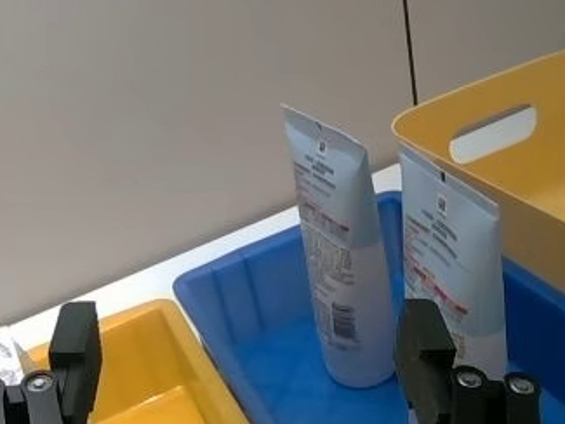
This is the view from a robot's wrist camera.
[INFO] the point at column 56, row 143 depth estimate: 545 mm
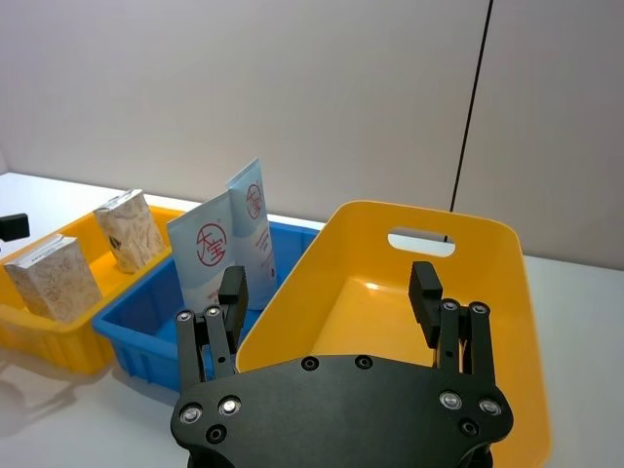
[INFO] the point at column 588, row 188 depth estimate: 548 mm
